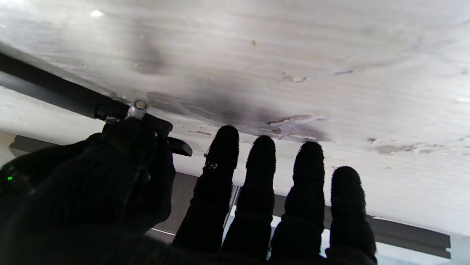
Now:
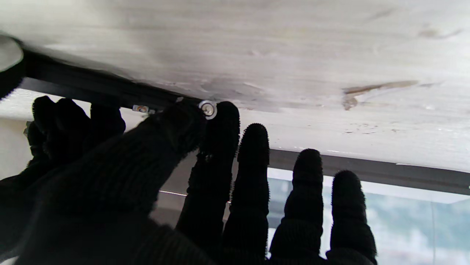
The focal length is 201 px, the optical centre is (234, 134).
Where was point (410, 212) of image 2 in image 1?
out of view
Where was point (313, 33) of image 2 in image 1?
[221, 71]
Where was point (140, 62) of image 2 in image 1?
[115, 81]
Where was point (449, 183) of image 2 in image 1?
[426, 243]
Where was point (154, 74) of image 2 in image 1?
[127, 93]
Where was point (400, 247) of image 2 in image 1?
out of view
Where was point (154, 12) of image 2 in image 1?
[120, 47]
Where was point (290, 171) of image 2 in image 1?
hidden
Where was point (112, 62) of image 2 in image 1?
[96, 79]
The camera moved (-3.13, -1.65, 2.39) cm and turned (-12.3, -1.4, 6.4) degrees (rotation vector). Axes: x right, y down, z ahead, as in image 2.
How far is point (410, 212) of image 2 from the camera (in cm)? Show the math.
Match in image 1: out of view, so can't triangulate
Depth ≈ 50.1 cm
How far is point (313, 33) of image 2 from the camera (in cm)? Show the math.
Match in image 1: (221, 71)
Lens distortion: small
Without the rotation = (221, 71) rotated by (12.3, 1.4, -6.4) degrees = (215, 21)
Shift in x = 215 − 313 = -98 px
Pixels from centre = 215 − 234 = -19 px
Depth = (focal length × move right − pixels from centre × move ahead) / shift = (201 × (-3.13) − (-19) × 2.39) / (-98) = (-629.13 − (-45.41)) / (-98) = -583.72 / (-98) = 6.0 cm
